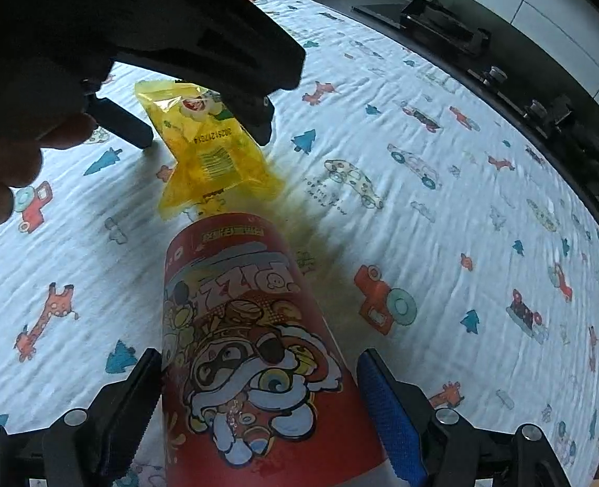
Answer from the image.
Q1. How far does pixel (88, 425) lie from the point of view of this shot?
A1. 56 millimeters

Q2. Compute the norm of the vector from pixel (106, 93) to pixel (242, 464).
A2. 306 millimeters

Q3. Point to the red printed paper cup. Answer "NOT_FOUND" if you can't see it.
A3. (260, 359)

